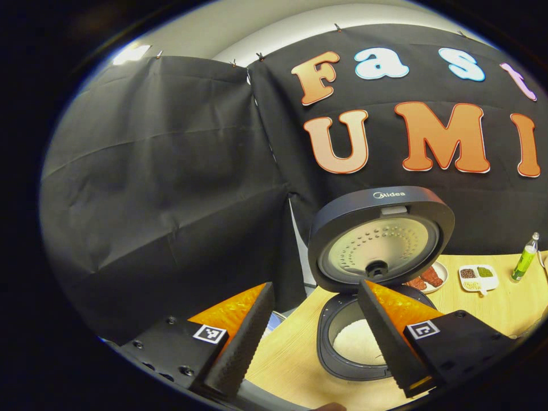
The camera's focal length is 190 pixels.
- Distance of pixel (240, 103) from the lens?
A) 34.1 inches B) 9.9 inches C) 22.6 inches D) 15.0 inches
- A)
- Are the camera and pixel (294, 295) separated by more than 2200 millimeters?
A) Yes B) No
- B)
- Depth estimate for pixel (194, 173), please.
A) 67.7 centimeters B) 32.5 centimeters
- A)
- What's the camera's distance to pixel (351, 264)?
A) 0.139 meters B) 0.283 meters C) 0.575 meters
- B)
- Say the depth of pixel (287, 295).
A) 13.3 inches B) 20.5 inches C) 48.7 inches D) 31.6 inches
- C)
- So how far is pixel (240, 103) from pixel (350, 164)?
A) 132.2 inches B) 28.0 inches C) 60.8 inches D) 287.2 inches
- B)
